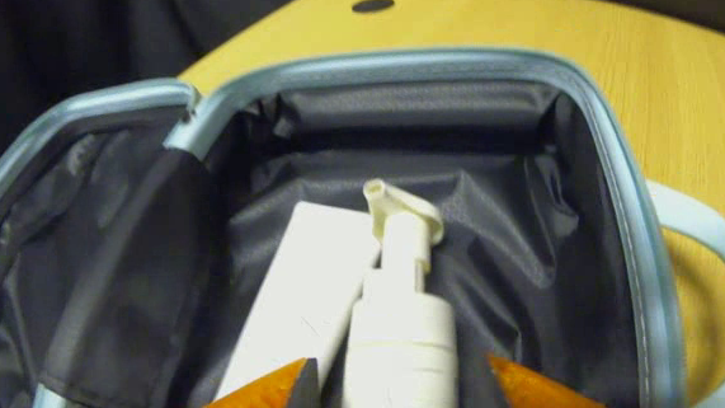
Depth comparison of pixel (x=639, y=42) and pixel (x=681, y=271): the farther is pixel (x=639, y=42).
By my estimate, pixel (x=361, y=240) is 226 millimetres from the camera.
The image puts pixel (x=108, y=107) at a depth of 296 millimetres.
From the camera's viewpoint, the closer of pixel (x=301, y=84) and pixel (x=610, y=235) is pixel (x=610, y=235).
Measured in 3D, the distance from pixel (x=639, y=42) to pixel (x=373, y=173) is 362 millimetres.
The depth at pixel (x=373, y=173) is 265 millimetres.
